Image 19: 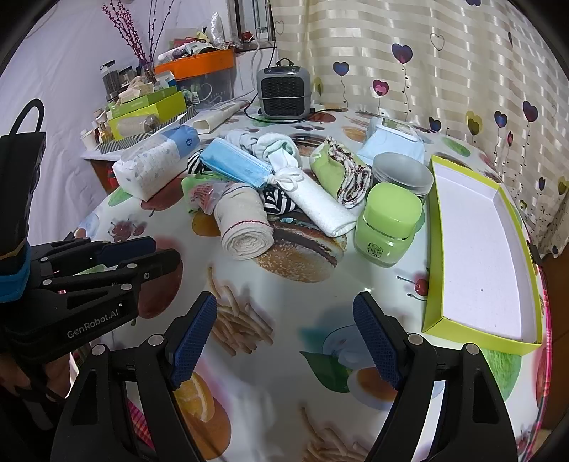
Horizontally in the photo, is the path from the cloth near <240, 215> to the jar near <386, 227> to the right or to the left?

Right

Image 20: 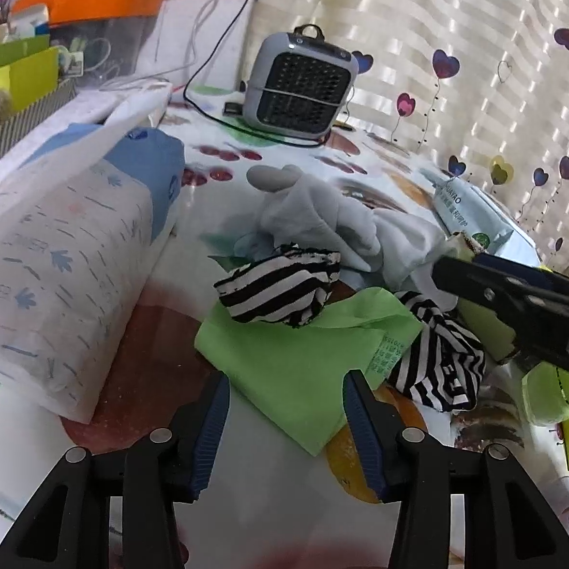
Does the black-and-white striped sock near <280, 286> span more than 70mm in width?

Nope

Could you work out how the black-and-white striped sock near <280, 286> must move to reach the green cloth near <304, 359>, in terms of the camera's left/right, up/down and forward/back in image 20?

Right 12mm, then down 34mm, then forward 21mm

